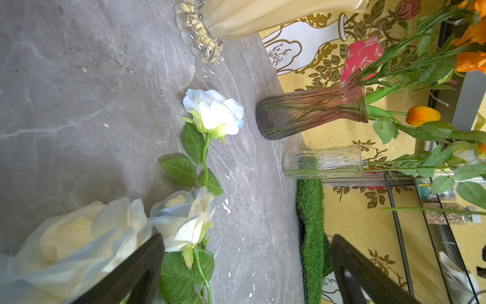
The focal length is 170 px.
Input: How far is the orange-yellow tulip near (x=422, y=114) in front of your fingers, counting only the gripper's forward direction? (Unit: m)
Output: 0.228 m
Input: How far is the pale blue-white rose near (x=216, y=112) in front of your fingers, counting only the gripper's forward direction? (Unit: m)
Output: 0.151 m
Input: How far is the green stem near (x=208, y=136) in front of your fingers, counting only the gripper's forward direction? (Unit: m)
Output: 0.163 m
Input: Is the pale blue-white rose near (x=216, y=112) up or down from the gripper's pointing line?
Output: Up
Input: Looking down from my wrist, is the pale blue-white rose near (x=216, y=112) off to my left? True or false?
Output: True
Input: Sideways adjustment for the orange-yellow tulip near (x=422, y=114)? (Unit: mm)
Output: 315 mm right
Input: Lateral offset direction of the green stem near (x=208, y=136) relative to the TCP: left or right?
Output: Left
